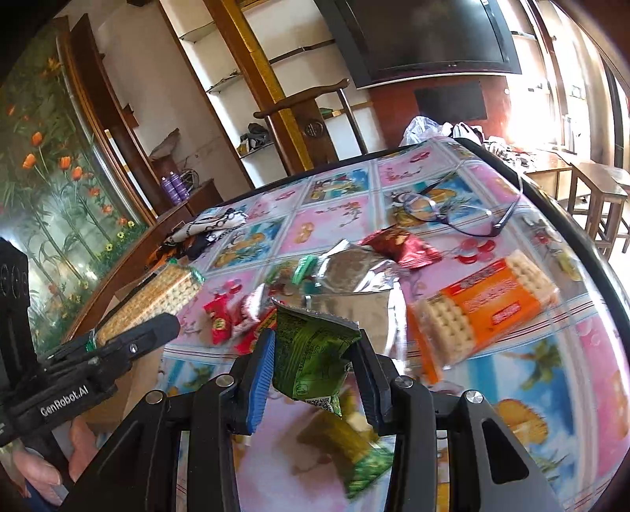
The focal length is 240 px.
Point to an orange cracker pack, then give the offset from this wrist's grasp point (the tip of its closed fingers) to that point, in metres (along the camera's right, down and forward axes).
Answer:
(484,303), offset (0.120, -0.015, 0.008)

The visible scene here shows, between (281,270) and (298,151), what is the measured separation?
1361mm

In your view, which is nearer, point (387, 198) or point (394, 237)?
point (394, 237)

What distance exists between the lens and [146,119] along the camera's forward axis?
1.303m

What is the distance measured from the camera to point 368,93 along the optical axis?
116.2 cm

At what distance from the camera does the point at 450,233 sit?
0.754 ft

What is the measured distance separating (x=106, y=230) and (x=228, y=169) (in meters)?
0.974

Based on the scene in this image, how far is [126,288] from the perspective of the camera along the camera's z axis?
1.298 feet

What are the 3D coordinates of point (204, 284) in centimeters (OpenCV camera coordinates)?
(-17.0, 2.1, 35.9)

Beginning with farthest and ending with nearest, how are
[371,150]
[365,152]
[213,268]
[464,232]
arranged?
[371,150]
[365,152]
[213,268]
[464,232]

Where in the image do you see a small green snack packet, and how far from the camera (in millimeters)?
(311,355), 106 millimeters

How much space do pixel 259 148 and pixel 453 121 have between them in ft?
4.216

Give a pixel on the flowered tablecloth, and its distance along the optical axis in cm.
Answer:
(330,224), 34.4 cm

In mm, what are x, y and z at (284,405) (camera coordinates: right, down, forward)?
(-21, 103, 167)

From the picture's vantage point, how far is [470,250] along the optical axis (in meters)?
0.201

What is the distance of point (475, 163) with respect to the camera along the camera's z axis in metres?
0.293

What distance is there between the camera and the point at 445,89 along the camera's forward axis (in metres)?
1.025

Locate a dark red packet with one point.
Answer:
(401,244)

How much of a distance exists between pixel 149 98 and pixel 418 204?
2.088m

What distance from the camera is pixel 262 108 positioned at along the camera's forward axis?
1.203 meters

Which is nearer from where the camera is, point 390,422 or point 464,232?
point 390,422
